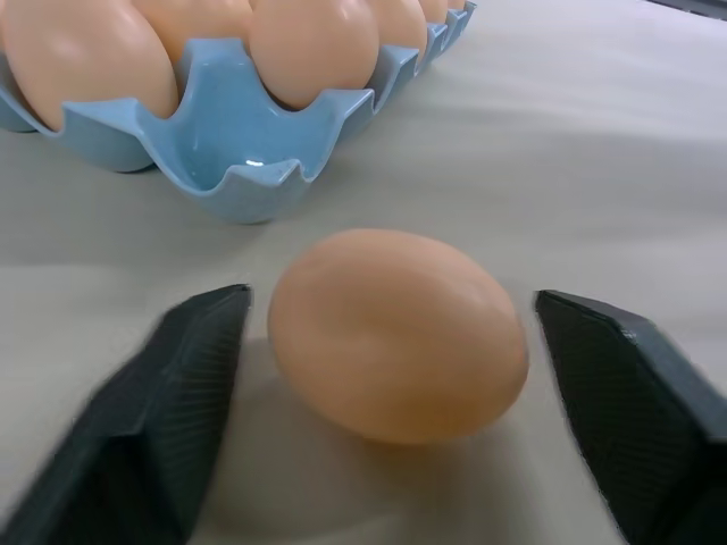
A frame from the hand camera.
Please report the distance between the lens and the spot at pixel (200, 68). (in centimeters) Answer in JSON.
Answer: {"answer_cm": 14.3}
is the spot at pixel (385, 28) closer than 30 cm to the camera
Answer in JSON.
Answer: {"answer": true}
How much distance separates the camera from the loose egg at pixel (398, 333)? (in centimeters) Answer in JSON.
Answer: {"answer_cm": 8.0}
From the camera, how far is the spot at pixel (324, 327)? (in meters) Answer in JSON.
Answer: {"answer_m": 0.083}
